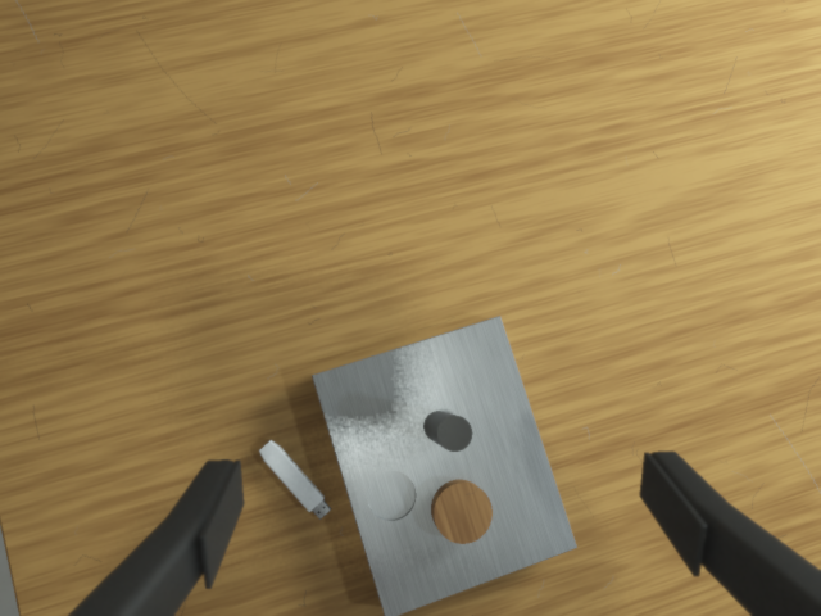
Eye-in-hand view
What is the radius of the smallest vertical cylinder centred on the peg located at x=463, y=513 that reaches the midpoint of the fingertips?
0.054 m
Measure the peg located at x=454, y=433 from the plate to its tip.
0.049 m
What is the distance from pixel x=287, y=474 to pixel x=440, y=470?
0.081 m
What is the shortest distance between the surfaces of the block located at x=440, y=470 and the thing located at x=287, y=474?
0.011 m
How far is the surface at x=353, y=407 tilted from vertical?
90°
